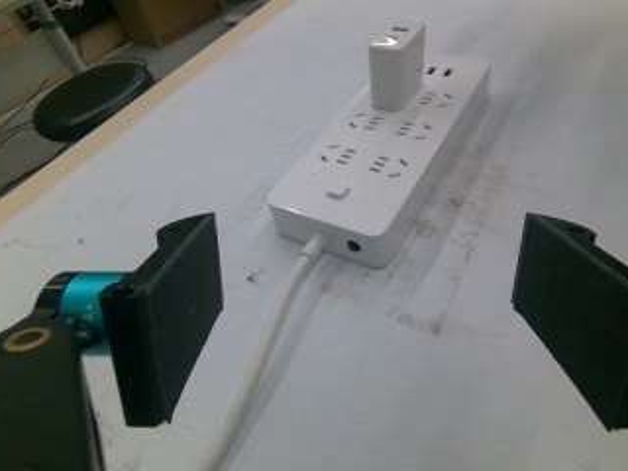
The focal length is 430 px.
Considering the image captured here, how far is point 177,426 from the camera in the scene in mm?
213

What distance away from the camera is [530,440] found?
0.18 m

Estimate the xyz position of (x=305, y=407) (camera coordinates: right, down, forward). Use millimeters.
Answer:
(-4, 84, 208)

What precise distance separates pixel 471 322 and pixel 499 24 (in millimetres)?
399

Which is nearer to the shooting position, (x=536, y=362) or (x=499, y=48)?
(x=536, y=362)

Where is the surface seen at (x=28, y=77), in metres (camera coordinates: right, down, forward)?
(-1.359, -0.753, 2.051)

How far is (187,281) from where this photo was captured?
0.09 metres

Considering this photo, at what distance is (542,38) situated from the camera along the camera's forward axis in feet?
1.39

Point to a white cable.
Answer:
(277, 318)

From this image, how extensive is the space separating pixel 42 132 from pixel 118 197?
969 mm

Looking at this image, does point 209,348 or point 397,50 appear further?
point 397,50

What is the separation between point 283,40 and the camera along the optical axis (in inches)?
22.16

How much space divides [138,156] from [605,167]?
0.39 m

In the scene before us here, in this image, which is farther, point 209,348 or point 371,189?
point 371,189

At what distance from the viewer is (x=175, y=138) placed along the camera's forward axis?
1.399 ft

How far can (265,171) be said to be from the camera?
35.8 centimetres

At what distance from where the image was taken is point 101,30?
306.3cm

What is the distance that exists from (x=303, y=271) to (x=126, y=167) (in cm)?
23.7
